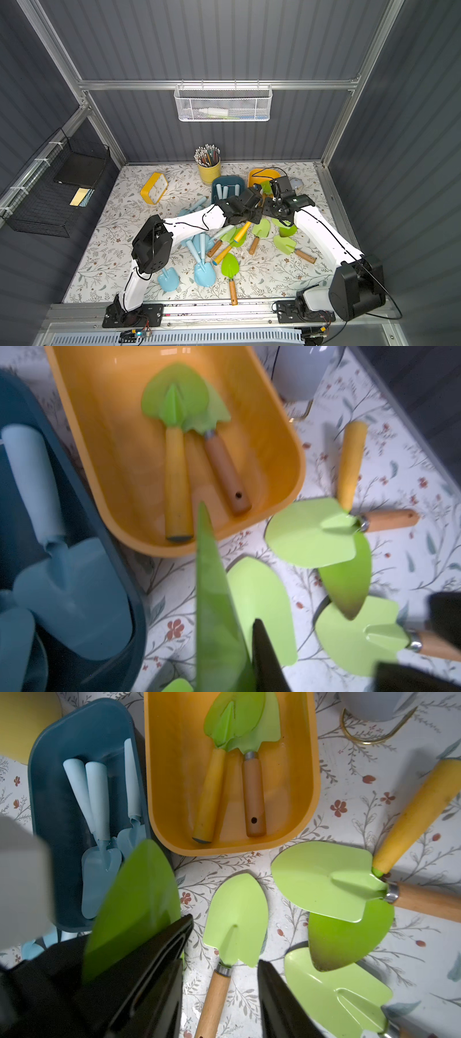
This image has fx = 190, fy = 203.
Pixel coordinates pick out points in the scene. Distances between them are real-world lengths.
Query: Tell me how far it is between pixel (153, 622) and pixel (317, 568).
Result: 172 mm.
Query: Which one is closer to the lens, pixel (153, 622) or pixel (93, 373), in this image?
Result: Pixel (153, 622).
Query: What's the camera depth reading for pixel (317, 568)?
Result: 211 mm.
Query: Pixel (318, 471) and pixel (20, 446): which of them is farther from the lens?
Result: Pixel (318, 471).
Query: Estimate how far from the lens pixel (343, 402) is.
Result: 277 mm.
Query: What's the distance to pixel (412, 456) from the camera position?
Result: 274 mm.
